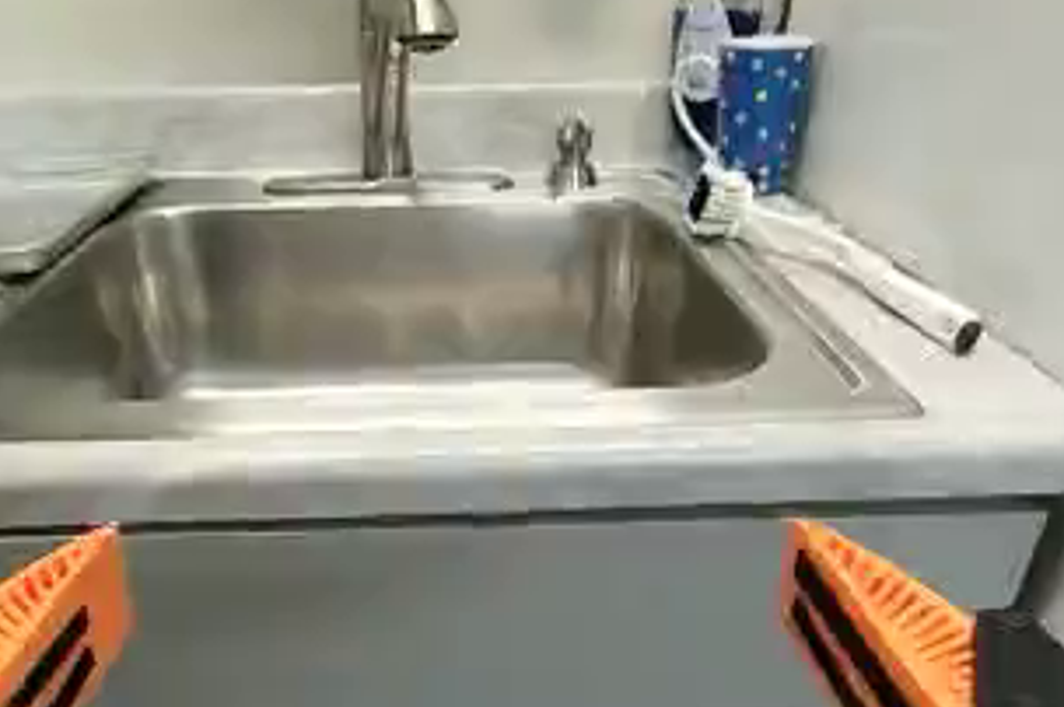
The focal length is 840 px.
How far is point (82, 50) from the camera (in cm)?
91.4
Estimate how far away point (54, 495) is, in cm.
42.9
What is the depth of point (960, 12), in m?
0.570
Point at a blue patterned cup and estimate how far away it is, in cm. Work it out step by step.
Location: (771, 64)
Opposite edges: (718, 109), (806, 115)
Apparent size = √((806 - 718)² + (115 - 109)²) = 88 px
True size ≈ 8.0 cm
Distance = focal length · true size / apparent size = 840 · 8.0 / 88 = 76.4 cm
